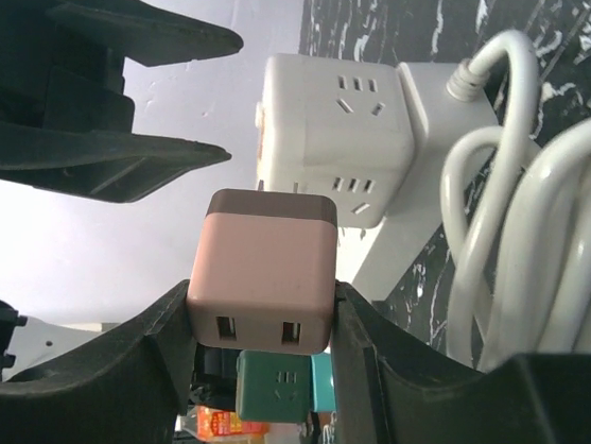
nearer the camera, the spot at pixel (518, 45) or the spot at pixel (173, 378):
spot at pixel (173, 378)
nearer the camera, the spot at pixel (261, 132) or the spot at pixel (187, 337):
spot at pixel (187, 337)
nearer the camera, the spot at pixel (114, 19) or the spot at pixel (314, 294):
spot at pixel (314, 294)
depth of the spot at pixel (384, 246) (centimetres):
24.5
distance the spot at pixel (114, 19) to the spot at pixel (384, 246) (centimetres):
16.9
